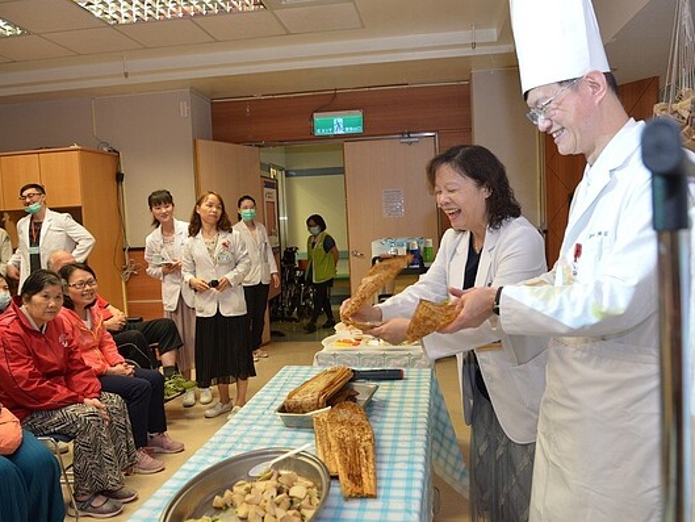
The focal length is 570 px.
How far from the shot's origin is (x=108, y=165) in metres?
5.61

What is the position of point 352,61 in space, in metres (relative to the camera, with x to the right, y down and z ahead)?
(0.05, -1.73, 4.97)

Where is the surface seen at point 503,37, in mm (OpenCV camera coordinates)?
(1249, -1783, 4560)

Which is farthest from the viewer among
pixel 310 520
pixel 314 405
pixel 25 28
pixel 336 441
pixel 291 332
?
pixel 291 332

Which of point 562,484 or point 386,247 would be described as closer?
point 562,484

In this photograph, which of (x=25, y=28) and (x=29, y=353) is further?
(x=25, y=28)

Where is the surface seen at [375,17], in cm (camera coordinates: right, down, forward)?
(21, -184, 435)

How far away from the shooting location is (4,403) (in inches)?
98.2

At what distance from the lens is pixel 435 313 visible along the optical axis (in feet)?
4.24

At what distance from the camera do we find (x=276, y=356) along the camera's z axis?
216 inches

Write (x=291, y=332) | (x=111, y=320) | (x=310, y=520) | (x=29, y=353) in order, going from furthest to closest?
(x=291, y=332), (x=111, y=320), (x=29, y=353), (x=310, y=520)

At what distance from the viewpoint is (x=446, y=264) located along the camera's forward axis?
6.65ft

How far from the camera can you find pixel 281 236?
9.53 m

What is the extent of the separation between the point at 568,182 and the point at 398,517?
171 inches

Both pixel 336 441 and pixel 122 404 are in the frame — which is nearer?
pixel 336 441

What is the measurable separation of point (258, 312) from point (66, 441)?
2892 mm

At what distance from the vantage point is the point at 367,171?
5.98 metres

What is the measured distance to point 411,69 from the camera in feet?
17.2

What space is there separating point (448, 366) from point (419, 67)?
2693 millimetres

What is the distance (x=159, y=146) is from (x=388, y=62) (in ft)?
7.89

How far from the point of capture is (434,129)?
5.80 m

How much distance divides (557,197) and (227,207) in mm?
3133

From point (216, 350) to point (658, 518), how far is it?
3148mm
